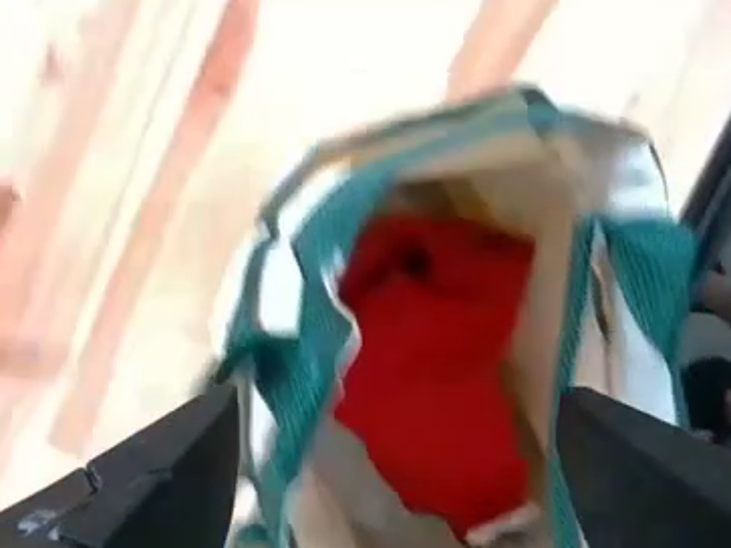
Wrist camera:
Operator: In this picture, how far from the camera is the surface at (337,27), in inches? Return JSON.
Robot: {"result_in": 10.8}
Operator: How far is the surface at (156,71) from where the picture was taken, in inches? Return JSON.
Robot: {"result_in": 10.2}
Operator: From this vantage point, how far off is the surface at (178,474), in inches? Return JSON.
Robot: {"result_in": 2.9}
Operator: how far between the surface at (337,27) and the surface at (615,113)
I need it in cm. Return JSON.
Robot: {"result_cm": 13.4}
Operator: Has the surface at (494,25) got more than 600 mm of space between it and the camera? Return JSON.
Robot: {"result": false}
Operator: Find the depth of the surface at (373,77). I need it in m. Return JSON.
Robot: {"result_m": 0.281}
